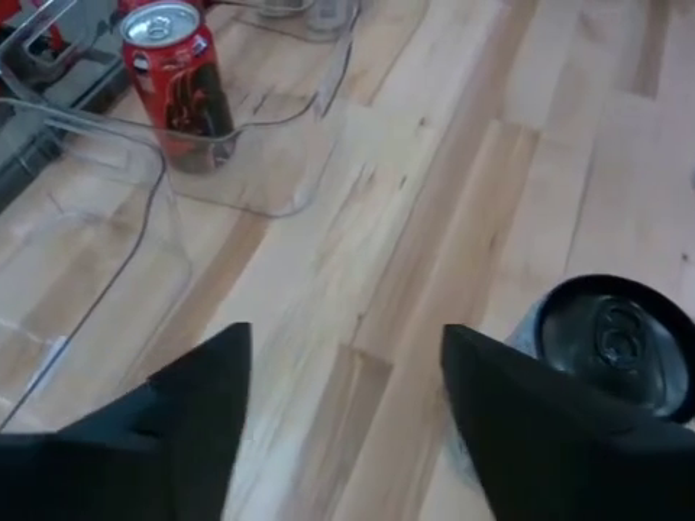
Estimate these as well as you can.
<question>left or right of the gripper, the can located at 170,51?</question>
<answer>Left</answer>
<question>Along the approach axis only, how far from the fingertips to the can located at 170,51?</question>
<answer>25.0 cm</answer>
<question>To have my jaws aim straight at the can located at 170,51, which way in my camera view: up or down?</question>
<answer>Up</answer>
